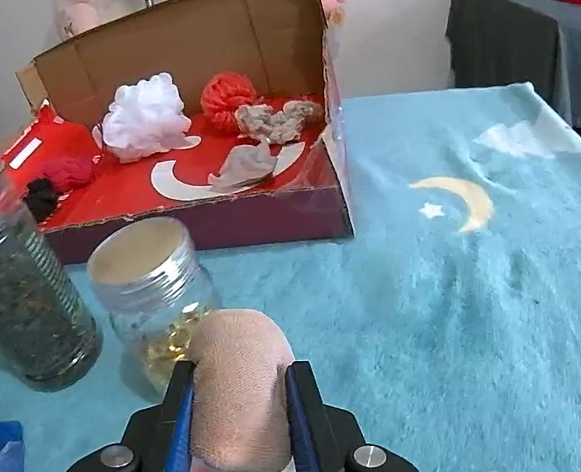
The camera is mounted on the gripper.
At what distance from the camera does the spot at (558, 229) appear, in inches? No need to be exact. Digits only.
9
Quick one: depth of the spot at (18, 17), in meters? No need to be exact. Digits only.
1.19
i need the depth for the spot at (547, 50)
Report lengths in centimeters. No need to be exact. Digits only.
58
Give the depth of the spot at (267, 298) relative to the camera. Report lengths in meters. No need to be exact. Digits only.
0.23
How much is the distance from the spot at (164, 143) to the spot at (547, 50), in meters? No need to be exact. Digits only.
0.64
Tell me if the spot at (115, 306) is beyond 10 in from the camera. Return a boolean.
false
